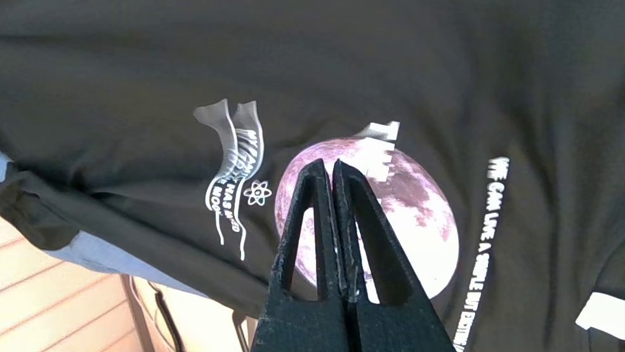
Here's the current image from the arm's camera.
Determine the distance from the garment @ (x=332, y=41) to the surface at (x=152, y=28). Report lengths in cm. About 15.0 centimeters.
Depth of the surface at (x=152, y=28) from the viewer (cm)? About 31.4 centimeters.
Find the depth of the garment @ (x=332, y=41). Report lengths in cm. About 26.1 centimeters.
What is the depth value of the surface at (x=257, y=108) (cm)? About 30.0 centimeters.
From this vantage point, how far off is the surface at (x=247, y=45) (cm)? About 29.0 centimeters.
